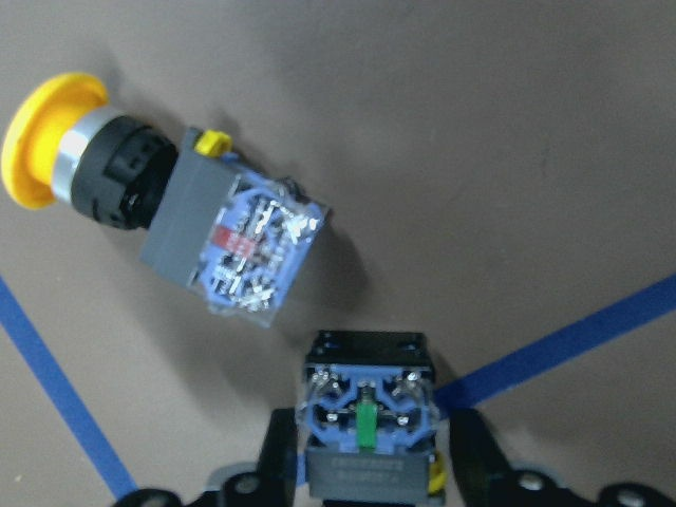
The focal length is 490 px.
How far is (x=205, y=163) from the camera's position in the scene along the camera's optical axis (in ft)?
0.382

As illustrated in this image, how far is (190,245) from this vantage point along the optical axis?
0.392ft

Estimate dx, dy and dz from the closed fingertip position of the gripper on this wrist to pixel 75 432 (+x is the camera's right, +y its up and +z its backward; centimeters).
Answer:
(-10.3, -0.3, -0.6)

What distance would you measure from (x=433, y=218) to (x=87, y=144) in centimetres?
9.3

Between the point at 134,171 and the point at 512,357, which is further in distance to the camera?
the point at 512,357

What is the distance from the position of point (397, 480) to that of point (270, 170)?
9.2cm

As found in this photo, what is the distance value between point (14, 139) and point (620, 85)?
156 mm

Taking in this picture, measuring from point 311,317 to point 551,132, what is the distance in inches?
3.46

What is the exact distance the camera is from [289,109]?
5.57 inches

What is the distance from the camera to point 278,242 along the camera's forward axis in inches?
4.69

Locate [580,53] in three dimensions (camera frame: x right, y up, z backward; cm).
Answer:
(6.5, 5.4, -13.2)

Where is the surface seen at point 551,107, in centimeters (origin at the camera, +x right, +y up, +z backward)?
(5.8, 4.0, -13.5)

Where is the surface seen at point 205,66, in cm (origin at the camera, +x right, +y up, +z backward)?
(-4.0, 5.4, -14.2)

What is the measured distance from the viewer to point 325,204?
0.475 feet

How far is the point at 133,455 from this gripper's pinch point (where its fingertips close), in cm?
8.4

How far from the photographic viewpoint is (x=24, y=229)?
15.5cm

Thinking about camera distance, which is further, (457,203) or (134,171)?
(457,203)

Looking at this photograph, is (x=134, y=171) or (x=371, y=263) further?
(x=371, y=263)

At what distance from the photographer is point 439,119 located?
13.8 cm

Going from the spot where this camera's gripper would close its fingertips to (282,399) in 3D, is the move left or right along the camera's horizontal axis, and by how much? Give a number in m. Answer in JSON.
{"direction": "left", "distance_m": 0.031}

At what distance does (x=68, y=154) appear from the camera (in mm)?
119

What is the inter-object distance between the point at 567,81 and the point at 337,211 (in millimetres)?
73

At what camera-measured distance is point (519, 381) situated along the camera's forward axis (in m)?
0.149

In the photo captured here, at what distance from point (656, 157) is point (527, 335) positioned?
61 millimetres
